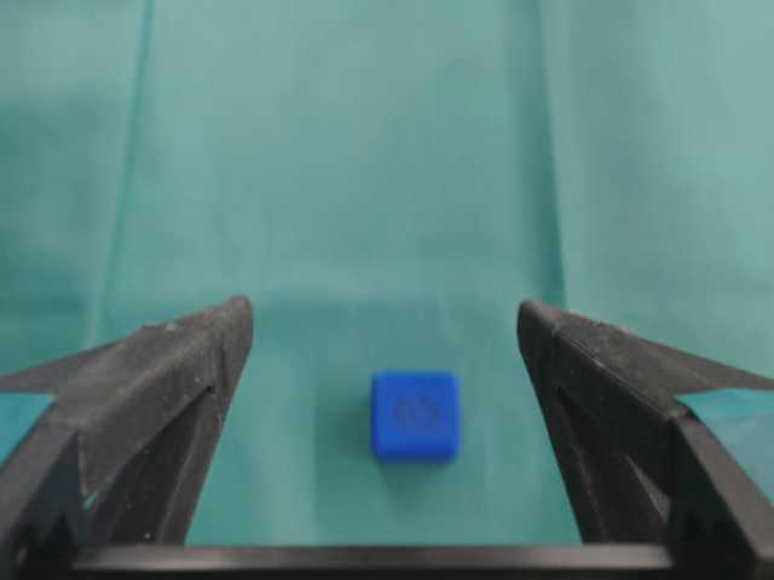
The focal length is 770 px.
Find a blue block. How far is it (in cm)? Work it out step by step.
Pixel: (416, 416)
Endpoints: (370, 416), (460, 416)
Span in the image = 460 - 370 = 90 px
True span: about 3.9 cm
Distance = focal length * true span / span in the image = 770 * 3.9 / 90 = 33.4 cm
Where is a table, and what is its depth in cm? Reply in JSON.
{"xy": [363, 146], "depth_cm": 42.6}
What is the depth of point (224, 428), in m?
0.38
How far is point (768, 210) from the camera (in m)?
0.41
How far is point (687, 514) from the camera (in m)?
0.09
